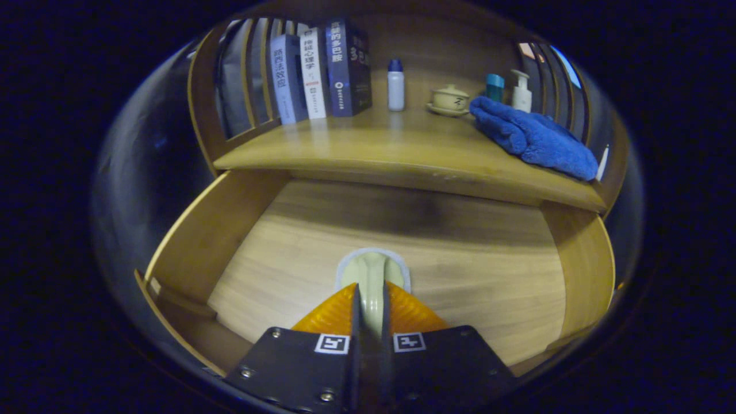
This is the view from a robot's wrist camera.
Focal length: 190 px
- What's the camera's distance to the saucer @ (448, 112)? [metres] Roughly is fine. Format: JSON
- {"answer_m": 0.28}
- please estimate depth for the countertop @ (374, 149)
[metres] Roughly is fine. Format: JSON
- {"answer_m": 0.15}
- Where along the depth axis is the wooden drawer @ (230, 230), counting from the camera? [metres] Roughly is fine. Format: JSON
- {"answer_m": 0.21}
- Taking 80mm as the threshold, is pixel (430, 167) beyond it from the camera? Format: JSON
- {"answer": true}
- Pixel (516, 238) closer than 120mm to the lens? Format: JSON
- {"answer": false}
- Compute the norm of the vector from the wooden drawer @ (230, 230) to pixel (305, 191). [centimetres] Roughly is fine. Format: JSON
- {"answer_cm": 15}
